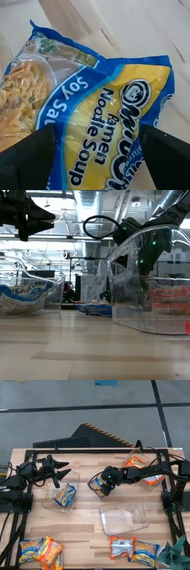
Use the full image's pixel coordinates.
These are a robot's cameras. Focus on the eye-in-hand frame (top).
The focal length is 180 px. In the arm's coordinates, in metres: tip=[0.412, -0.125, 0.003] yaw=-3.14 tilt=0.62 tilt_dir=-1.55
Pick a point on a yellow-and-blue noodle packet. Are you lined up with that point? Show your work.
Yellow-and-blue noodle packet: pixel (79, 133)
Spot straight below the gripper: (99, 130)
Offset right in the picture ~ -0.012 m
Offset up in the picture ~ -0.002 m
Picture right, in the arm's axes = (cos(yaw), sin(yaw)) = (cos(-3.14), sin(-3.14)) = (-1.000, -0.002)
Picture up, in the arm's axes = (-sin(yaw), cos(yaw)) = (0.002, -1.000)
Move = offset right * picture right + offset up * picture up = -0.012 * (-1.000, -0.002) + (-0.002) * (0.002, -1.000) = (0.012, 0.002) m
Goal = tip + move = (0.412, -0.125) + (0.012, 0.002) = (0.424, -0.123) m
Distance to move = sqrt(0.012**2 + 0.002**2) = 0.012 m
Lined up (within 0.02 m)? 0.012 < 0.02, so yes
